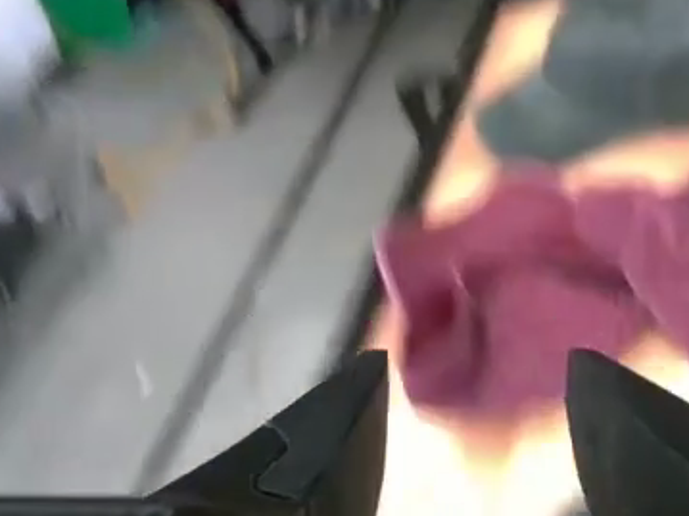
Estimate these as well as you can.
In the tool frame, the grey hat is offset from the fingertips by 14.2 cm to the right, 2.7 cm up and 41.9 cm forward.
